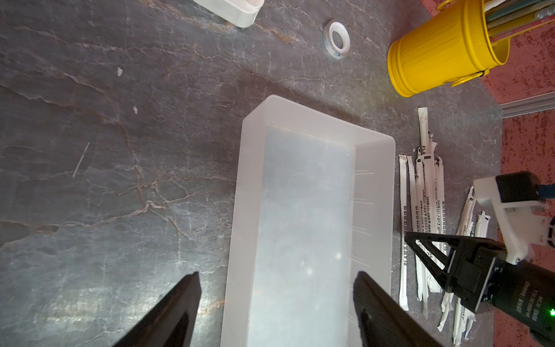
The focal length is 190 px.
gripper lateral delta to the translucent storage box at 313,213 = 4.6 cm right.
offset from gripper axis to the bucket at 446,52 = 23.2 cm right / 10.5 cm up.
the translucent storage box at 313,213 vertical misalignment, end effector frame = 6.1 cm down.
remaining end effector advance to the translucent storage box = 12.7 cm.
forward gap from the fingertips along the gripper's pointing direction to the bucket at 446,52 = 24.1 cm.
